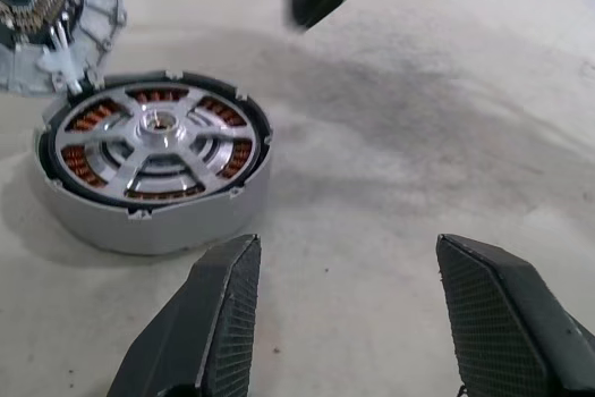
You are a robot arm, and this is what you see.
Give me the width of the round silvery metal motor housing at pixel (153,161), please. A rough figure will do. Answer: 85 mm
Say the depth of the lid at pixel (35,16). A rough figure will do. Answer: 170 mm
